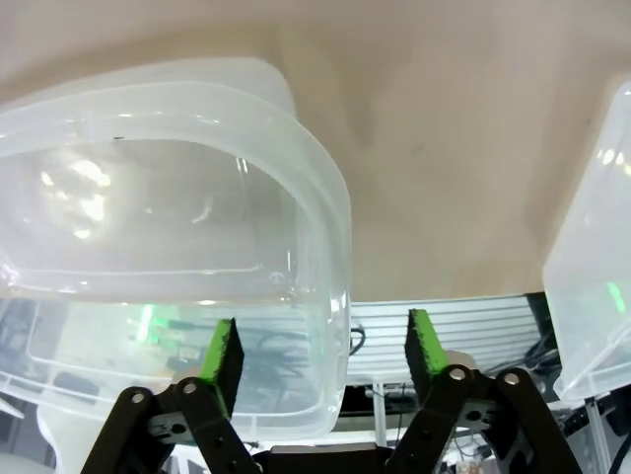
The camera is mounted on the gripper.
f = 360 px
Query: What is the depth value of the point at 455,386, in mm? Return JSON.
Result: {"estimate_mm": 94}
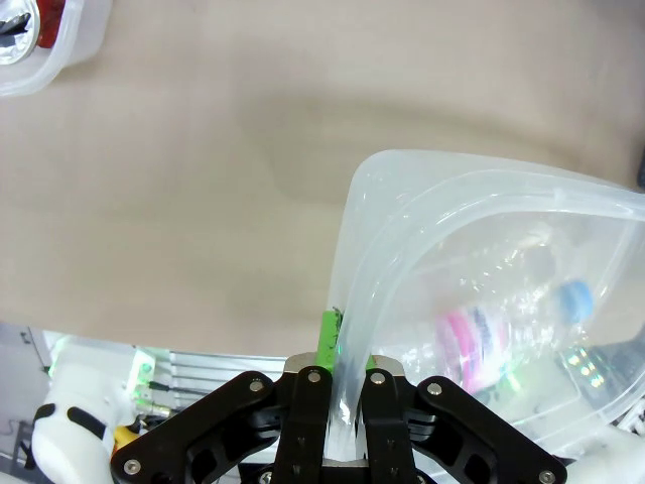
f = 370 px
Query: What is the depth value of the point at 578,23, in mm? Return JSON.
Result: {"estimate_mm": 267}
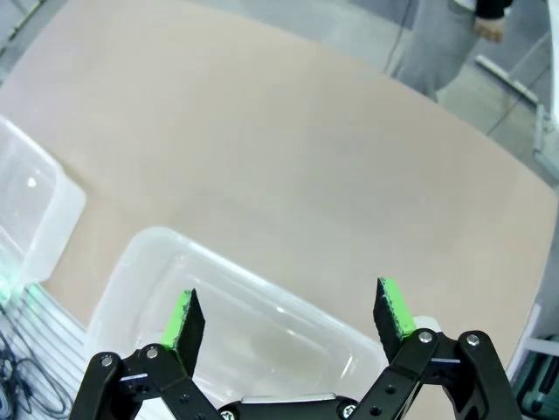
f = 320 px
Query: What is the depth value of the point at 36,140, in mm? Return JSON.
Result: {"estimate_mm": 475}
